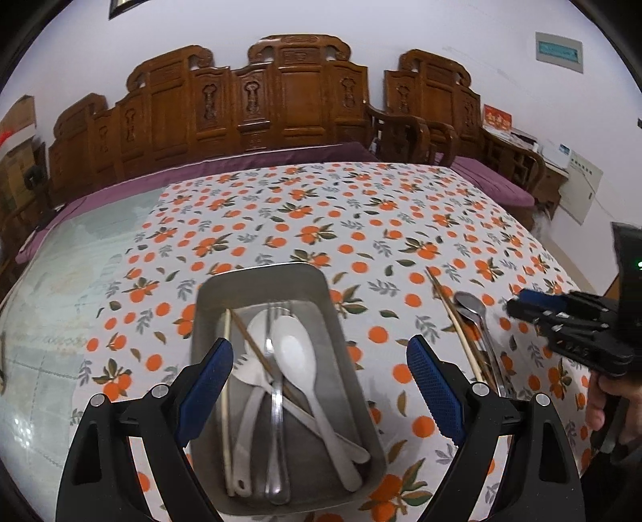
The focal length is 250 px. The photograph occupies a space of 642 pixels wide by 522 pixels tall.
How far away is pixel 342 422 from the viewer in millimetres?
178

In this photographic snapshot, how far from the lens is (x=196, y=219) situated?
0.408 meters

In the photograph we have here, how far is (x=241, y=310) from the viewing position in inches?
10.00

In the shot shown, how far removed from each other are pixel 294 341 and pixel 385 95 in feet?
4.593

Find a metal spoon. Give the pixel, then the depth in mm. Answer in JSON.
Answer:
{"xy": [474, 309], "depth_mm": 249}

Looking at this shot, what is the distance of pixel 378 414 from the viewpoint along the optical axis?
7.25 inches

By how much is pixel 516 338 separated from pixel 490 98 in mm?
1754

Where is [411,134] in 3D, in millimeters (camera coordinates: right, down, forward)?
(324, -494, 737)

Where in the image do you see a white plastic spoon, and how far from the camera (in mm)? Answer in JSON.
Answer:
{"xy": [305, 374], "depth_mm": 188}

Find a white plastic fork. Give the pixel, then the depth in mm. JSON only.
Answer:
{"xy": [249, 370], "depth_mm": 188}

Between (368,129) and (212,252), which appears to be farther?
(368,129)

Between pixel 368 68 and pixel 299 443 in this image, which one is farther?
pixel 368 68

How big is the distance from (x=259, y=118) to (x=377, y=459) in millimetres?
1300

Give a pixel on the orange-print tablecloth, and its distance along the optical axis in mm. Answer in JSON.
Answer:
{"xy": [361, 209], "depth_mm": 430}

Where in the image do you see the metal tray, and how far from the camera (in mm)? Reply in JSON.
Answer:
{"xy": [257, 281], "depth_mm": 243}

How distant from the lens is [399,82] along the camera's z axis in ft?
3.310

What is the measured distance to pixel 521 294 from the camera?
7.79 inches

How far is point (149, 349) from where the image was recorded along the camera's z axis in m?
0.217

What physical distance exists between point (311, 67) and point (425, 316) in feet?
4.192

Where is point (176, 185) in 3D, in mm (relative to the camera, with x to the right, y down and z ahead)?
(-376, -229, 537)

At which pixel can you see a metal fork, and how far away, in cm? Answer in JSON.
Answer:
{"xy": [276, 402], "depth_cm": 17.3}

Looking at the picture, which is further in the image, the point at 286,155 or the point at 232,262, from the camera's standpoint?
the point at 286,155

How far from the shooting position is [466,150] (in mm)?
1215
